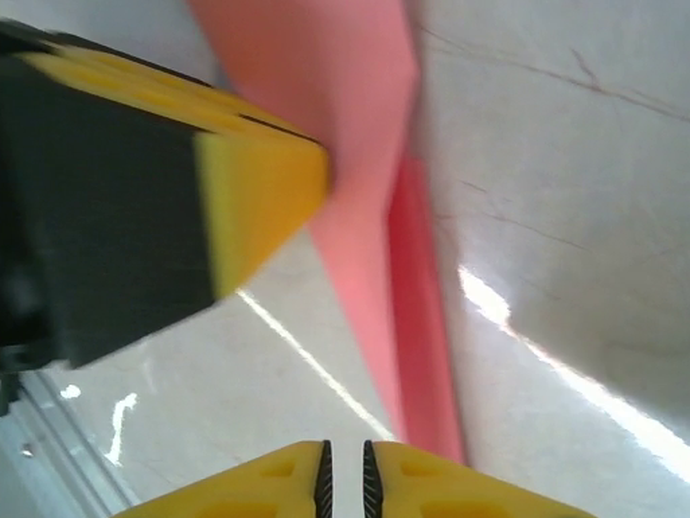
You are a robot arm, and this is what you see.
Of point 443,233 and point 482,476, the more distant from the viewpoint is point 443,233.
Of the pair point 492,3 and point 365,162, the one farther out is point 365,162.
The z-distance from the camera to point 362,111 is 12.3 centimeters.
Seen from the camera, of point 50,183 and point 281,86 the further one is point 281,86.
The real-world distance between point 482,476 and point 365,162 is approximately 7.5 centimeters.
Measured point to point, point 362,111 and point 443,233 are 3.4 centimeters apart.
